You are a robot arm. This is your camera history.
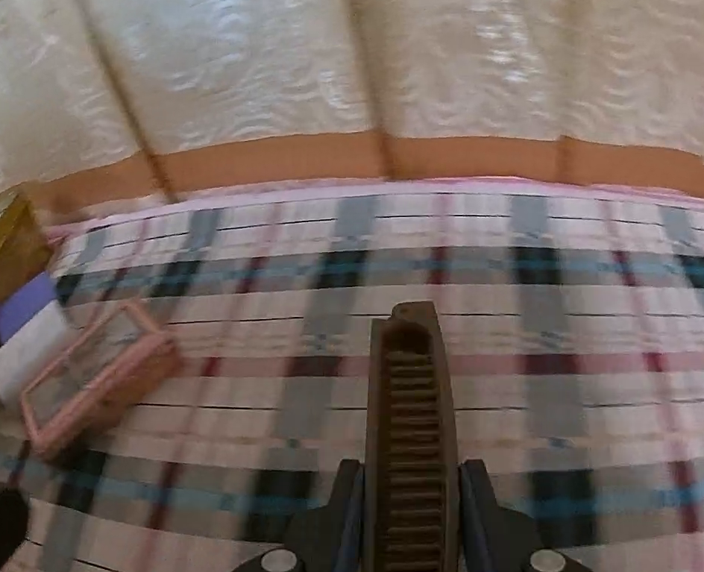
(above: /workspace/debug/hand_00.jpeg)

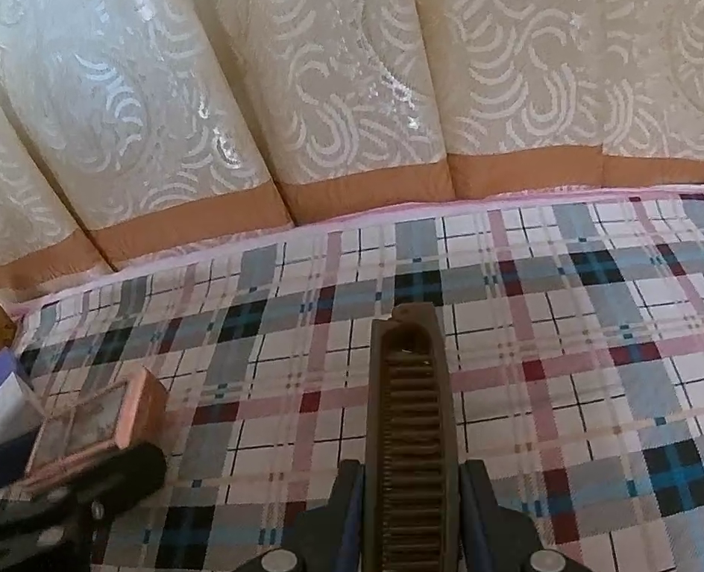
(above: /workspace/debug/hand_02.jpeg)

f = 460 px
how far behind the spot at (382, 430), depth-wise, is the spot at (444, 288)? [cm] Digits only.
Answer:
8.2
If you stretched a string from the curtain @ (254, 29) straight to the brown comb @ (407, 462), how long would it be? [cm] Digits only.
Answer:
20.9
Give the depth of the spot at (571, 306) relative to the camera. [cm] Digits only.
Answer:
17.8
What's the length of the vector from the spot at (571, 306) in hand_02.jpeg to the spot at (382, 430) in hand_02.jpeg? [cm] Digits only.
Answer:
10.7
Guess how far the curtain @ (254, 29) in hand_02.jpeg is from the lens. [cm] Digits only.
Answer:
20.3
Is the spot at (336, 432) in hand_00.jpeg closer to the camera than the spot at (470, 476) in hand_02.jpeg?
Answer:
Nope
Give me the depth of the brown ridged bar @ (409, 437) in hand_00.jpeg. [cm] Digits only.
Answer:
11.9
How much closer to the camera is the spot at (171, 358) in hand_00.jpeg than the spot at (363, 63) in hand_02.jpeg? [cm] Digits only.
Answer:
4.1
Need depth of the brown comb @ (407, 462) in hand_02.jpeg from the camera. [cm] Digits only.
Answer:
11.4
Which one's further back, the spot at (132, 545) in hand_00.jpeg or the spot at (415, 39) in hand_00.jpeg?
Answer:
spot at (415, 39) in hand_00.jpeg
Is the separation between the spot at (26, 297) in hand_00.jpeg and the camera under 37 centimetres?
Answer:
Yep
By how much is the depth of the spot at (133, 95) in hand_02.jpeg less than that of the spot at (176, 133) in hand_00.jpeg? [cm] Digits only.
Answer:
4.3
